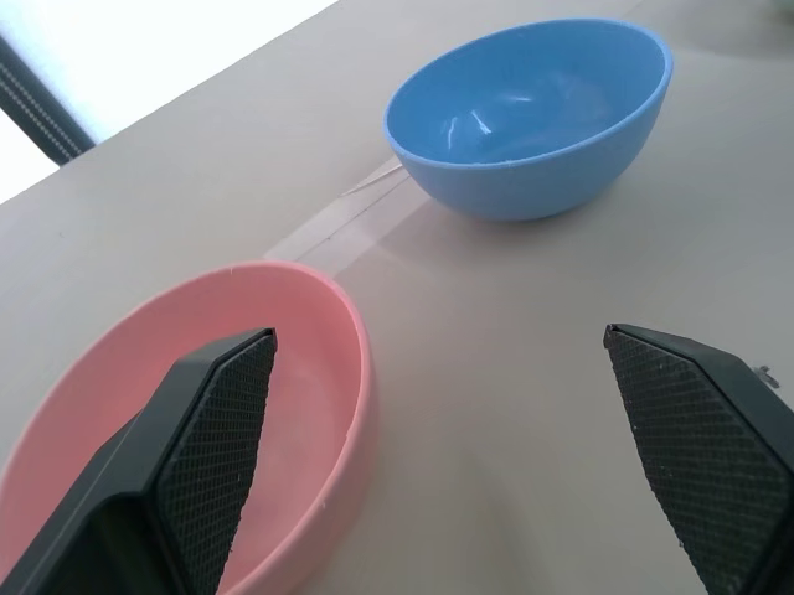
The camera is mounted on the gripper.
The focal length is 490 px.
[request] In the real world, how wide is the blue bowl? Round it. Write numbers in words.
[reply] Twelve centimetres
